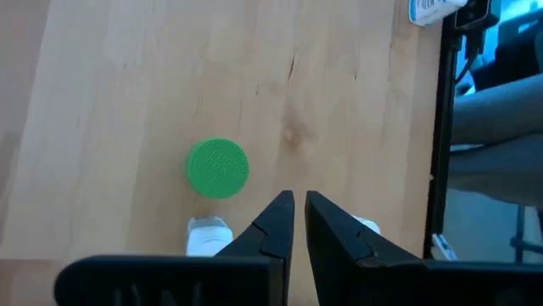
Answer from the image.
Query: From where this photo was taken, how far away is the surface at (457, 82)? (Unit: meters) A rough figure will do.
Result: 0.40 meters
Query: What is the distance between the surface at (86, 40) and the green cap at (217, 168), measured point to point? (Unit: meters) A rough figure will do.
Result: 0.18 meters
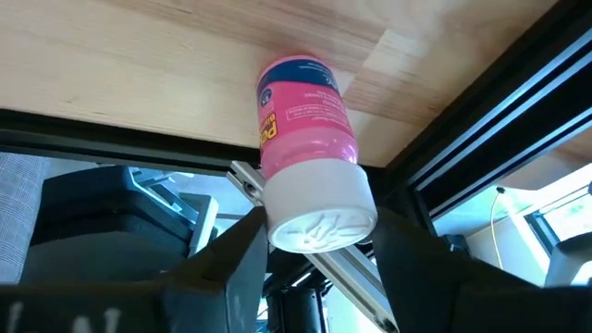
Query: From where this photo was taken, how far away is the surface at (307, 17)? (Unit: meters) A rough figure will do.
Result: 0.12 meters
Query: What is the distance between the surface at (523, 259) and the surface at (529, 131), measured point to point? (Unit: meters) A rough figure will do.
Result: 3.00 meters
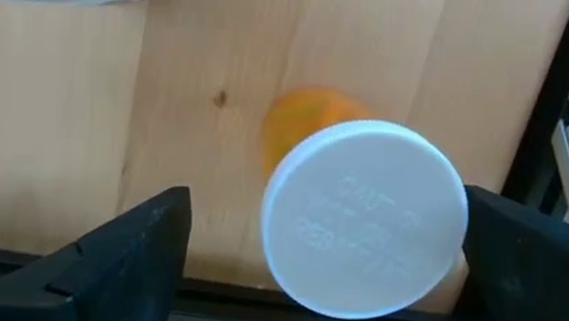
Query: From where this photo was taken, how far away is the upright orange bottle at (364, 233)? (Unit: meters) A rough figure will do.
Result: 0.09 meters
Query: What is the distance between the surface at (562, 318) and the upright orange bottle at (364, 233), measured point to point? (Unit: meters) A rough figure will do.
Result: 0.04 meters
